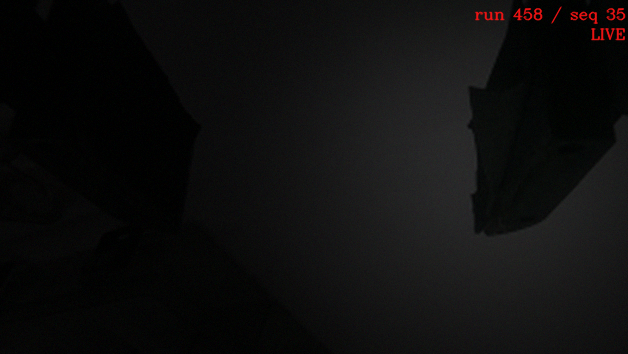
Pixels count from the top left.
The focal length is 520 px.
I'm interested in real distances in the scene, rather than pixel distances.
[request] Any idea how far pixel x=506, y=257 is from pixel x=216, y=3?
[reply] 14.8 cm
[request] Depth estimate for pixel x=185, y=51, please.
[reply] 18.2 cm
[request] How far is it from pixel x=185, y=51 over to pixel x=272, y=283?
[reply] 13.4 cm
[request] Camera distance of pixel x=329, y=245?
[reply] 23.6 cm
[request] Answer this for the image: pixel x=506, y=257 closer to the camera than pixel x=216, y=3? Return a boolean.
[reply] False
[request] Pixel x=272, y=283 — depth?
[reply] 27.0 cm
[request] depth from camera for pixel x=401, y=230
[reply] 21.6 cm
